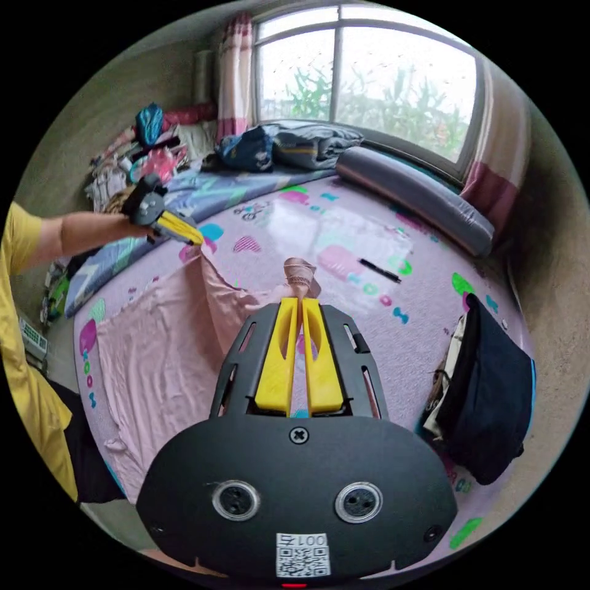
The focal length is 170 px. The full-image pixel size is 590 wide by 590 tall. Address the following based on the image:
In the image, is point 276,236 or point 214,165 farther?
point 214,165

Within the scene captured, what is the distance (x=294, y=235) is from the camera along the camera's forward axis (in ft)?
2.47

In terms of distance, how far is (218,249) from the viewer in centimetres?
69.1

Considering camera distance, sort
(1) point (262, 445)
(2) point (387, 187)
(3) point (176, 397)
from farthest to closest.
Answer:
1. (2) point (387, 187)
2. (3) point (176, 397)
3. (1) point (262, 445)

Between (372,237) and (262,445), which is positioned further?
(372,237)

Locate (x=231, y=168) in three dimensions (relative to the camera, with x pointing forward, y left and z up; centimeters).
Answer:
(112.2, 53.1, 108.6)

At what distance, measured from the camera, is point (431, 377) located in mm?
423

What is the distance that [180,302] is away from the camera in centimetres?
54.0

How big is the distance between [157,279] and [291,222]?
0.68 m

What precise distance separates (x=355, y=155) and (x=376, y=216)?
59.1cm

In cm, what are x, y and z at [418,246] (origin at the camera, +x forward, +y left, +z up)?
(78.3, -67.5, 29.6)

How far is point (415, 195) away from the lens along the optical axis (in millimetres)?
891

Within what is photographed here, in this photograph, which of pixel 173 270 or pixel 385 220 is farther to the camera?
pixel 385 220

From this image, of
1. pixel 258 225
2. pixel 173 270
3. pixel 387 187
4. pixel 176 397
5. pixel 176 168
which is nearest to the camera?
pixel 176 397

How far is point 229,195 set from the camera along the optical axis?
0.87 m

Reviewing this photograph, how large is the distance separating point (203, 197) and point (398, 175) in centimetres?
131.3

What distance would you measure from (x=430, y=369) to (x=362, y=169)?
1340mm

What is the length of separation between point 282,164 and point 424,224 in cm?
121.0

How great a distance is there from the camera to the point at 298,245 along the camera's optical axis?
2.343 feet

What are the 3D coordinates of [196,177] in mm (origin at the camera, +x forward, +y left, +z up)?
(1100, 841, 1030)

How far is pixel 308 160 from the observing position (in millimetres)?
1044

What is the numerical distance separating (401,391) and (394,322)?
228mm

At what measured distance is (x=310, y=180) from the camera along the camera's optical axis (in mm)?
1143
